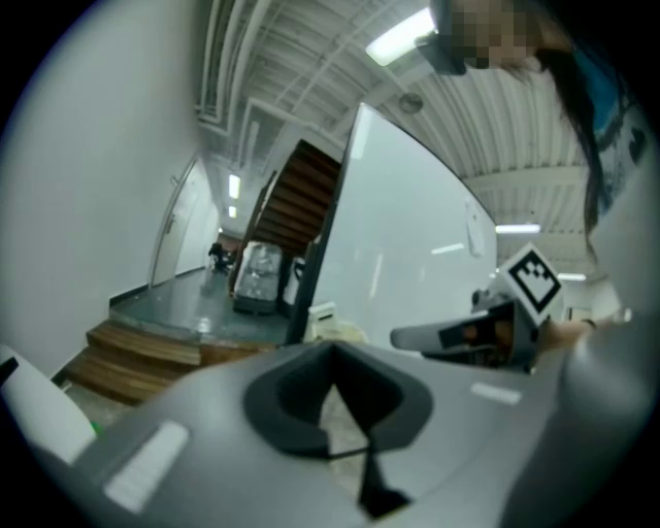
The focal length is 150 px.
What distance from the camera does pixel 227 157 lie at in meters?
2.18

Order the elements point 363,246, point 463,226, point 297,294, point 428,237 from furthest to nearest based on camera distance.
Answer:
point 463,226, point 428,237, point 363,246, point 297,294

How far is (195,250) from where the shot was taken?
319.0cm

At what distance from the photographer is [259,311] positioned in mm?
2265

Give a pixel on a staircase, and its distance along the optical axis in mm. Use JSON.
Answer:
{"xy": [300, 195], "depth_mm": 2603}

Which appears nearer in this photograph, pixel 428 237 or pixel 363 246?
pixel 363 246

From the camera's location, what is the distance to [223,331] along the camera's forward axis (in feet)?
4.52

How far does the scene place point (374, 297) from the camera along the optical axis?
412mm

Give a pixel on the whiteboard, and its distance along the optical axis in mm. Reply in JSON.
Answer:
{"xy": [402, 236], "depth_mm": 454}

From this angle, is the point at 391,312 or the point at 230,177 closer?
the point at 391,312

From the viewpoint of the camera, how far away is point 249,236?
113.27 inches

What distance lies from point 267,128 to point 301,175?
2.918ft

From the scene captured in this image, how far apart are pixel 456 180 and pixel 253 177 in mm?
3379

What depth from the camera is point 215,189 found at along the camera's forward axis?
3.18 meters

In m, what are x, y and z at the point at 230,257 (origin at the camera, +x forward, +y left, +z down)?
(4.556, 3.321, -0.188)

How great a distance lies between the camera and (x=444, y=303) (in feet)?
1.73

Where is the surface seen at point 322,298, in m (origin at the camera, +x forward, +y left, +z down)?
(0.361, 0.023, 0.084)

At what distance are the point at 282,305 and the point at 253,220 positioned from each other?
5.963 ft

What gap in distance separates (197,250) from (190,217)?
4.274ft
